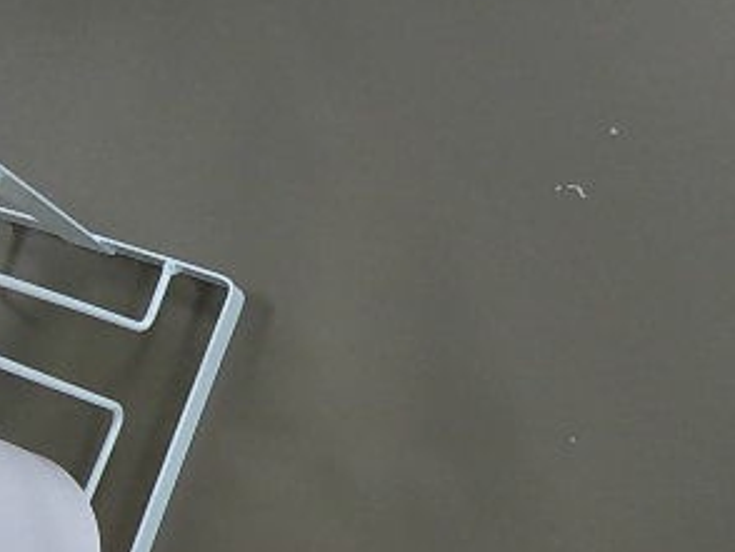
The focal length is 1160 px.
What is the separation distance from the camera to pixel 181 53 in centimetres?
47.1

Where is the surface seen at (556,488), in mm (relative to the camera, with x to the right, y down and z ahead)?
(65, 73, 395)

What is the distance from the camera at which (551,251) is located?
1.381 feet

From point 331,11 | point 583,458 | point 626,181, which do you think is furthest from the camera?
point 331,11

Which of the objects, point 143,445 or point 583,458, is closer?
point 583,458

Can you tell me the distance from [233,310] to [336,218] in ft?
0.17

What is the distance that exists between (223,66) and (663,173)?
6.83 inches

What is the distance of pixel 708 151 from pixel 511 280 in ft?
0.28

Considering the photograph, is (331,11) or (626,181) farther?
(331,11)

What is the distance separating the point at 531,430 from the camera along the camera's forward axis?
403mm

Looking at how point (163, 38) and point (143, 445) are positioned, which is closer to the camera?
point (143, 445)

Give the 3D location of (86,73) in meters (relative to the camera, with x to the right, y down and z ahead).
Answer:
(-0.110, -0.078, 0.475)

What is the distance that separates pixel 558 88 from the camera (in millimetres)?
439

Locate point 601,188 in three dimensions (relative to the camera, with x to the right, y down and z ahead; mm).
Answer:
(85, -32, 424)

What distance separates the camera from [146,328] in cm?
43.0

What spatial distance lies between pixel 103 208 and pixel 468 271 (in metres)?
0.14

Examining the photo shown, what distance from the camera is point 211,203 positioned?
0.45 m

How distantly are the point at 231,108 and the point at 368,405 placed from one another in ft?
0.42

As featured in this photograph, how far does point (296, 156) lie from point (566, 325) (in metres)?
0.12

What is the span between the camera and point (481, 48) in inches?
17.68

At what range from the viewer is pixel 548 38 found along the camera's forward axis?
1.461 ft

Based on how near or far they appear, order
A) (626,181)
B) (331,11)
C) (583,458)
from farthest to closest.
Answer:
(331,11)
(626,181)
(583,458)

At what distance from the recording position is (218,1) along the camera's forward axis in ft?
1.56
